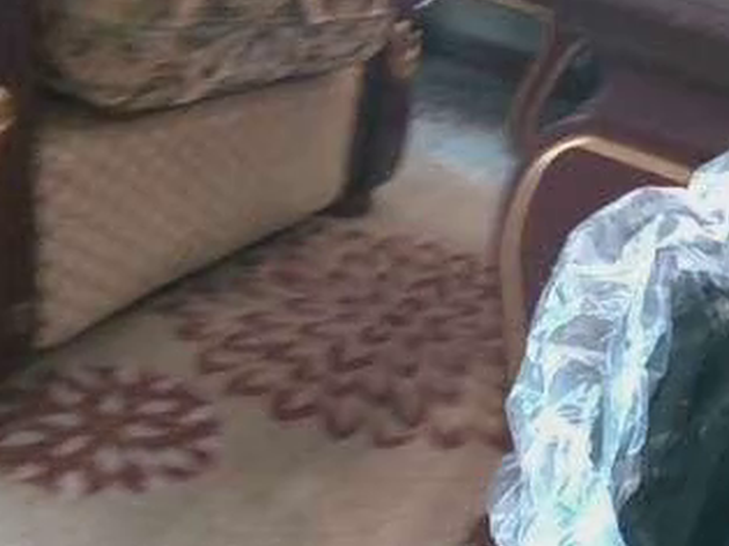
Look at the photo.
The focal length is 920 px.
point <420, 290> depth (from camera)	4.3 feet
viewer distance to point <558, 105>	6.1 feet
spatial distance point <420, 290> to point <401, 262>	0.3 feet
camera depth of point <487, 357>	3.8 feet
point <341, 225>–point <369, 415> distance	1.7 feet
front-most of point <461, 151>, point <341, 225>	Point <341, 225>
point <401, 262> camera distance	4.6 feet
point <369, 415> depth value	3.3 feet
